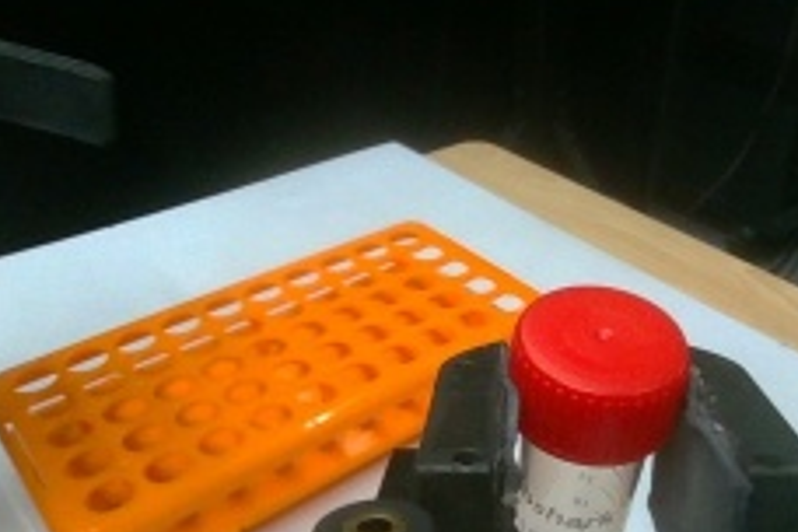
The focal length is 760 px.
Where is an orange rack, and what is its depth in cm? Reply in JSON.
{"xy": [180, 425], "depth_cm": 31.4}
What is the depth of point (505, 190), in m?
0.647
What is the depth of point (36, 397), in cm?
32.7
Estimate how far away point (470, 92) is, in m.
1.615
